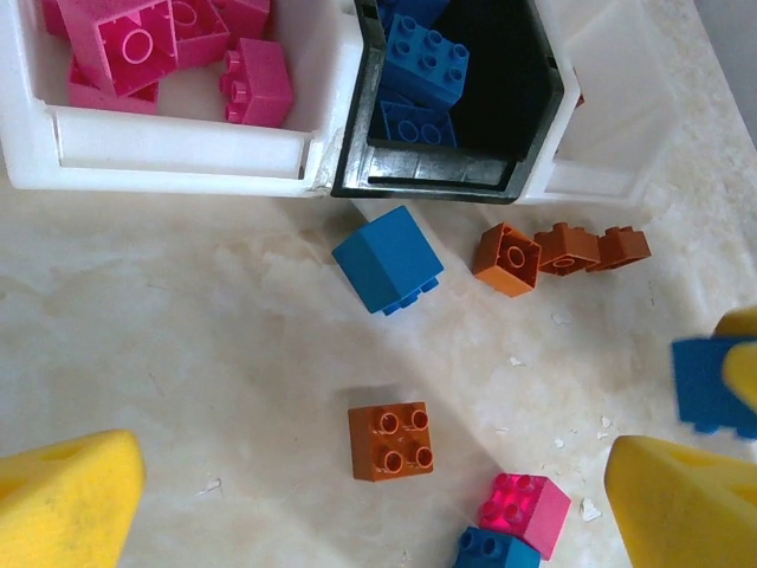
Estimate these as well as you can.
Would the pink brick @ (256, 85) have to move leftward in the picture to reach its centre?
(A) yes
(B) no
B
Of left or right, which half of the picture lacks the pink brick @ (256, 85)?
(A) right
(B) left
A
